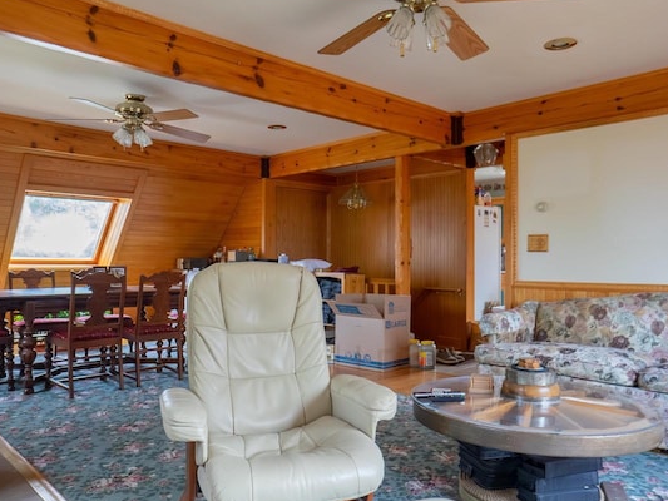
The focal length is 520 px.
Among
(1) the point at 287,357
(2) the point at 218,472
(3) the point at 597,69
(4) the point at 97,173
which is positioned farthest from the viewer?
(4) the point at 97,173

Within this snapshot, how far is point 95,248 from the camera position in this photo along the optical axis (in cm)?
727

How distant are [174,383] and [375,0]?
3.46 metres

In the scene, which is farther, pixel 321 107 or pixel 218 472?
pixel 321 107

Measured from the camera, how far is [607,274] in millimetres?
4066

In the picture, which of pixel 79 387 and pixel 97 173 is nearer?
pixel 79 387

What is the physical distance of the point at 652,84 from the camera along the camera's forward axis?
12.6 feet

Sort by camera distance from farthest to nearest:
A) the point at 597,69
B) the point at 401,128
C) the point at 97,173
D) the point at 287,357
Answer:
the point at 97,173 > the point at 401,128 > the point at 597,69 > the point at 287,357

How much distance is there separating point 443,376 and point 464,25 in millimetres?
3162

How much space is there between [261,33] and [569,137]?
2.68 m

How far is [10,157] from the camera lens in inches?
221

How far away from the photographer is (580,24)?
3.02 metres

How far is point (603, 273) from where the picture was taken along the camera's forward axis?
4086mm

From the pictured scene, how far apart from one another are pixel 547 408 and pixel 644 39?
249 centimetres

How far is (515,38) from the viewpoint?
3.23 metres

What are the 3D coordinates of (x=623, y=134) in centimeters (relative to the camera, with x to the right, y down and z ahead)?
(227, -91, 400)

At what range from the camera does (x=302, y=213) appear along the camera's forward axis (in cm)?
797

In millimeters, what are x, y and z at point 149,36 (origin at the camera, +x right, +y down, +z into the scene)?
(-1075, -1249, 3061)

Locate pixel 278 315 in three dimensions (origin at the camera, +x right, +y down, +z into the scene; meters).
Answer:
(-0.25, 0.30, 2.41)

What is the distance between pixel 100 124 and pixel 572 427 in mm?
5288

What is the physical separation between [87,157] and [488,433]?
5.34m

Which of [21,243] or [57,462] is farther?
[21,243]

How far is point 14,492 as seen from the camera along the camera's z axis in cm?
241
